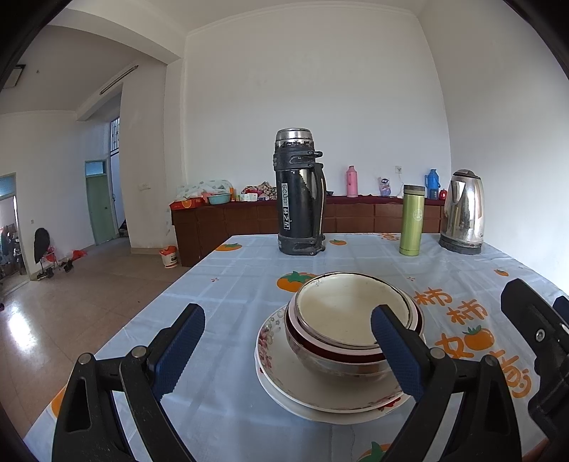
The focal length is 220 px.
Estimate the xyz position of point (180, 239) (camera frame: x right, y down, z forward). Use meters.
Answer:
(-1.378, -0.067, 2.599)

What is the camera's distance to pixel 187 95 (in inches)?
95.75

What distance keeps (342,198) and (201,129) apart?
2125 millimetres

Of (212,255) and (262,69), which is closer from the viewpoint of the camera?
(212,255)

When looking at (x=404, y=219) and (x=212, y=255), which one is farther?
(x=212, y=255)

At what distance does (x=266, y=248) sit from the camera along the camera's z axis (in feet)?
2.146

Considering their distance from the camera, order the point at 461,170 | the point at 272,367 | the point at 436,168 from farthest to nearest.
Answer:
the point at 436,168
the point at 461,170
the point at 272,367

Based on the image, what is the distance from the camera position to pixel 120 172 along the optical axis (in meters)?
2.954

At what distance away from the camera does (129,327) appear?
280 millimetres

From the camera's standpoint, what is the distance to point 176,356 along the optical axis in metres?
0.072

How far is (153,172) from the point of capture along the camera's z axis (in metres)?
2.831

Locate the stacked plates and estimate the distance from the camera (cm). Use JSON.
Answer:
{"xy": [320, 394], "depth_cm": 14.8}

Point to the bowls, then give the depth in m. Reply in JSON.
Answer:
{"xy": [352, 319], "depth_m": 0.188}

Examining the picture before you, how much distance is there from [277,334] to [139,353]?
180 mm

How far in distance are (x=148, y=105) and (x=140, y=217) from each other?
193.2cm

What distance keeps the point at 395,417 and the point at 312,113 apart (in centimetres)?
277.8

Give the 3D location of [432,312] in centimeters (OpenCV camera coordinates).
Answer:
(23.4, 10.9, 28.2)

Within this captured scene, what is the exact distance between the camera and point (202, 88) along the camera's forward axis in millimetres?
2374

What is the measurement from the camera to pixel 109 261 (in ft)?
9.857
